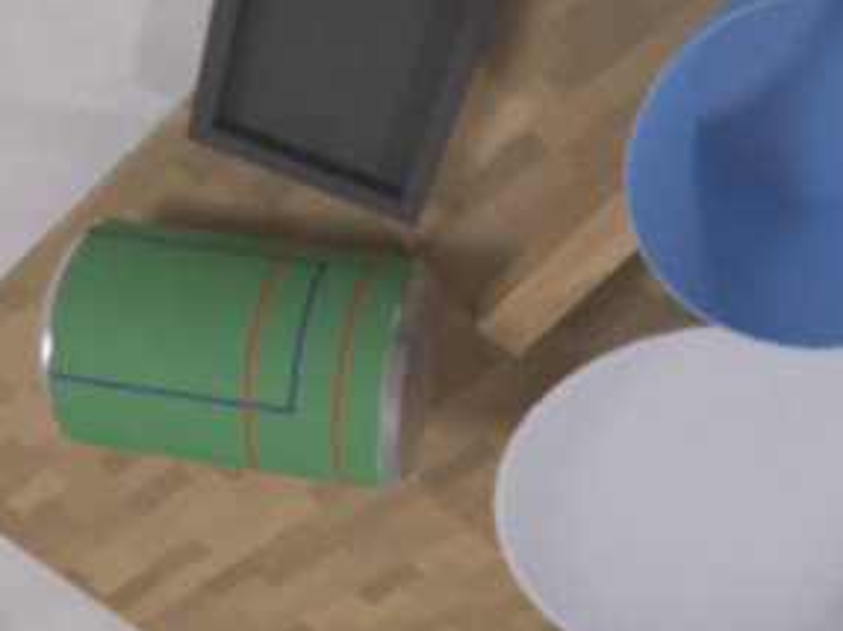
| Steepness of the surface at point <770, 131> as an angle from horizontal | 0 degrees |
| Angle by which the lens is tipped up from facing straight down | 38 degrees |
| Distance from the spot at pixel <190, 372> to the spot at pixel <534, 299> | 10.6 cm |
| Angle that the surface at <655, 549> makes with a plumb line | 60 degrees |
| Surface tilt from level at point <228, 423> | 4 degrees |
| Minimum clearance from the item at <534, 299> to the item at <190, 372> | 1.5 cm |
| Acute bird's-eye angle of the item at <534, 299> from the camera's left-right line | 54 degrees |
